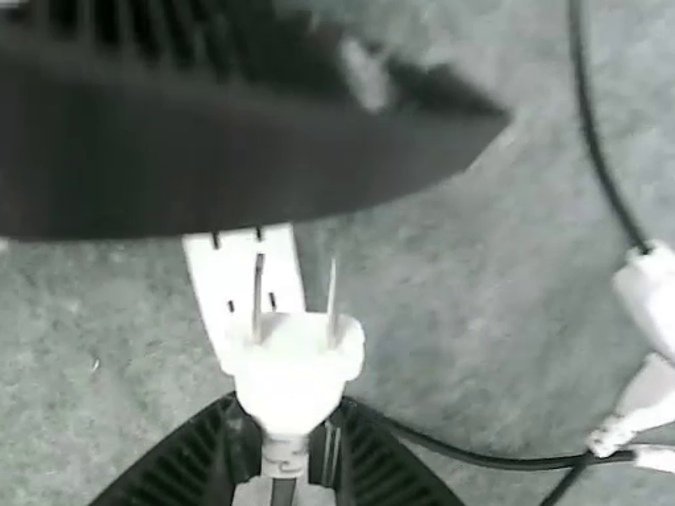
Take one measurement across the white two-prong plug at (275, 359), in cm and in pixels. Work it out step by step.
Actual span: about 2.5 cm
Opposite edges: (226, 339), (343, 387)
Span in the image = sqrt((343 - 226)^2 + (387 - 339)^2) = 126 px
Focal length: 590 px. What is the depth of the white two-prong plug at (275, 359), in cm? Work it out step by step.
Depth = focal length * actual span / span in the image = 590 * 2.5 / 126 = 11.7 cm
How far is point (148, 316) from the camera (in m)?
0.191
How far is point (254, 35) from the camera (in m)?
0.061
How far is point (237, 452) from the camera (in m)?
0.115
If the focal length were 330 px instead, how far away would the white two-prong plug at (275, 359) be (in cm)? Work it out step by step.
Depth = focal length * actual span / span in the image = 330 * 2.5 / 126 = 6.5 cm
